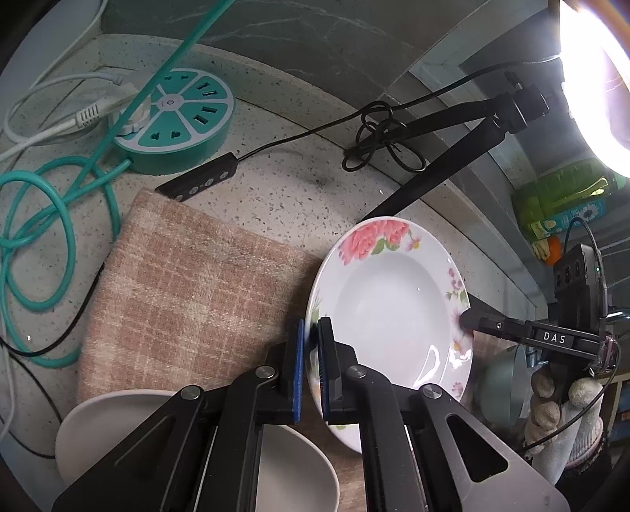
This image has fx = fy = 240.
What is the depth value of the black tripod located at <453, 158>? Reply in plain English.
The black tripod located at <453, 158> is at a depth of 15.1 cm.
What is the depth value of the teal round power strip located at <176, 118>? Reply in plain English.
The teal round power strip located at <176, 118> is at a depth of 14.7 cm.
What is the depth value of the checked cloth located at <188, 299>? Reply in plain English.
The checked cloth located at <188, 299> is at a depth of 12.4 cm.
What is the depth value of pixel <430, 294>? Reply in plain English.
Pixel <430, 294> is at a depth of 19.9 cm.
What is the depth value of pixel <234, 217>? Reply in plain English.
Pixel <234, 217> is at a depth of 18.3 cm.
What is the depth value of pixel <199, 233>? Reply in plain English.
Pixel <199, 233> is at a depth of 13.2 cm.
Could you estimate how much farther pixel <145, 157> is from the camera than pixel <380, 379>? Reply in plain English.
Taking pixel <380, 379> as the reference, pixel <145, 157> is farther away by 6.1 cm.
